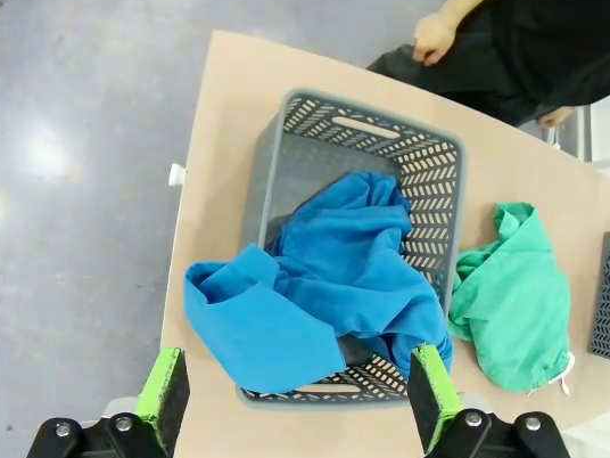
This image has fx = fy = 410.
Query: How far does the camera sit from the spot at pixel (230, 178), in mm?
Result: 474 millimetres, roughly.
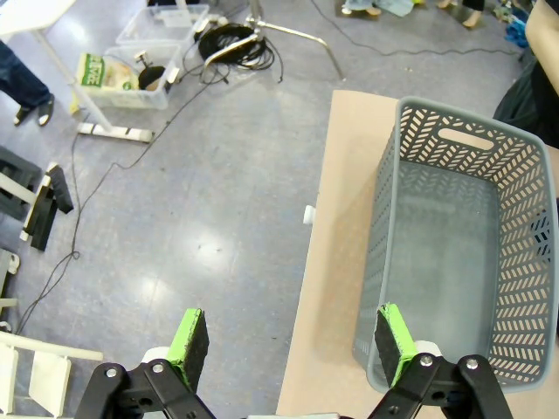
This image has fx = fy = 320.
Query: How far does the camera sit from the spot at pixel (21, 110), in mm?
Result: 1698 millimetres, roughly.
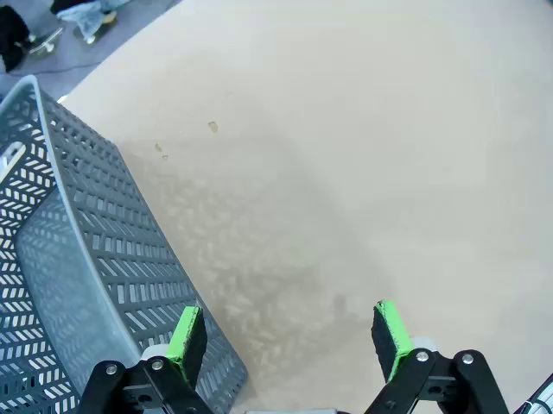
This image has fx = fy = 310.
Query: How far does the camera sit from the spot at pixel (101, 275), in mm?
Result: 143 millimetres, roughly.
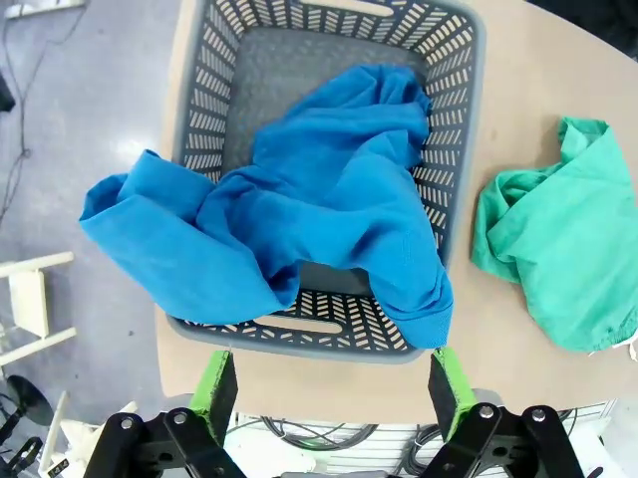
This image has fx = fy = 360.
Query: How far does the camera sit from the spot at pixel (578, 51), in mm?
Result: 343 millimetres, roughly.
